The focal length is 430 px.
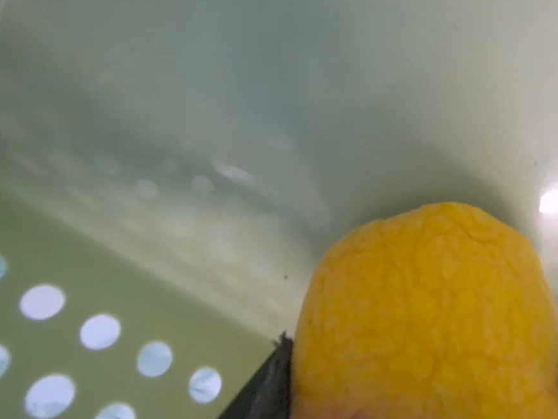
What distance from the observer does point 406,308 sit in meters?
0.084

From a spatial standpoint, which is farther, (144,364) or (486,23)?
(144,364)

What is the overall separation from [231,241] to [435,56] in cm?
8.0

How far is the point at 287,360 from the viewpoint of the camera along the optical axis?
102 millimetres

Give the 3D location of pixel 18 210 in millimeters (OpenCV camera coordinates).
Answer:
(-63, -2, 141)

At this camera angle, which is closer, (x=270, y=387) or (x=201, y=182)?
(x=270, y=387)

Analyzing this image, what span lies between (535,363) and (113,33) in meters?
0.111

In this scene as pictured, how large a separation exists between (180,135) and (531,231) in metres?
0.097

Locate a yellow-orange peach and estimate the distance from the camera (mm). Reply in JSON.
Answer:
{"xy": [427, 363], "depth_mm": 79}

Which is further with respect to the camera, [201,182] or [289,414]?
[201,182]

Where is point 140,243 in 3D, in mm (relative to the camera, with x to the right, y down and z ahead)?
(-37, 7, 148)

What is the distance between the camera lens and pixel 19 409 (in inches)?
4.95

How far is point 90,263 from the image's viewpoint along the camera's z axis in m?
0.145

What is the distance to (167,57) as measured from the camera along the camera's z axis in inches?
4.29

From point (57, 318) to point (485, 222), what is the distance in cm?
10.8

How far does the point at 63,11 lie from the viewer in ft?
0.355

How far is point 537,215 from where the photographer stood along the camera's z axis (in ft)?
0.344

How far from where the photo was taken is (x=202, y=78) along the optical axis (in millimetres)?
110
